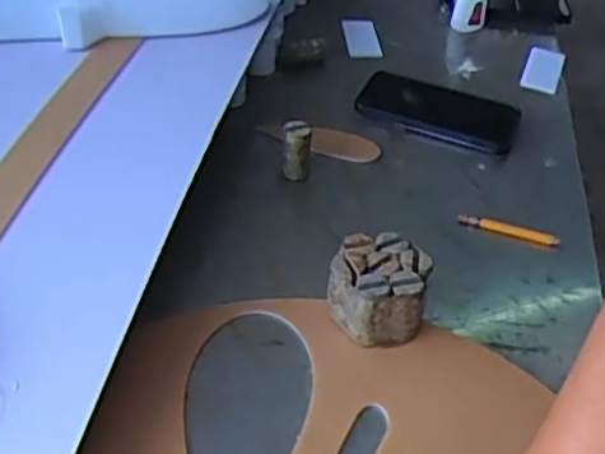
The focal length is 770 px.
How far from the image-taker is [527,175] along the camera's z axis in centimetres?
74.2

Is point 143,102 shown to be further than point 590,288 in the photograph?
Yes

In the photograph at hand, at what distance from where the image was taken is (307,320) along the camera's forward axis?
1.912ft

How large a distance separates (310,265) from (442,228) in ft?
0.408

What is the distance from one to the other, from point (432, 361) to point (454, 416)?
4.9 cm

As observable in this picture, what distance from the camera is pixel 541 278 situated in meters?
0.635

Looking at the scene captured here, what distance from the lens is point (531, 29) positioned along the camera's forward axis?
38.25 inches

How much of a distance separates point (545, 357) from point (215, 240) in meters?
0.281

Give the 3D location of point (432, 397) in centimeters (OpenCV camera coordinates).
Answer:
(9.0, 11.8, 53.5)

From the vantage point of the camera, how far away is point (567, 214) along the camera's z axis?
68.8 cm

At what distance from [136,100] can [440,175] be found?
292 millimetres

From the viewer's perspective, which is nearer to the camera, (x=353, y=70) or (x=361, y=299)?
(x=361, y=299)

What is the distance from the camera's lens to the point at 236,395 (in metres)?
0.530

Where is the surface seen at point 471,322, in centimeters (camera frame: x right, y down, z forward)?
(13.1, 7.3, 59.6)

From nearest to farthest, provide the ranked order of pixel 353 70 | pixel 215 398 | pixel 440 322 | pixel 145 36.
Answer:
pixel 215 398 → pixel 440 322 → pixel 145 36 → pixel 353 70

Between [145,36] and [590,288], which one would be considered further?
[145,36]

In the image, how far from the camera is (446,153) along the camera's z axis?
2.479 feet

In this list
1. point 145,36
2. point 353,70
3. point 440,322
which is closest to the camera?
point 440,322

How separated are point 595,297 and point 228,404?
1.009ft

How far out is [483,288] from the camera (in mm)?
629

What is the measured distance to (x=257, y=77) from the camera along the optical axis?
810mm

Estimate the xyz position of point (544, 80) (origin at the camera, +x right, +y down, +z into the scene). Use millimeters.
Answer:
(273, -165, 868)
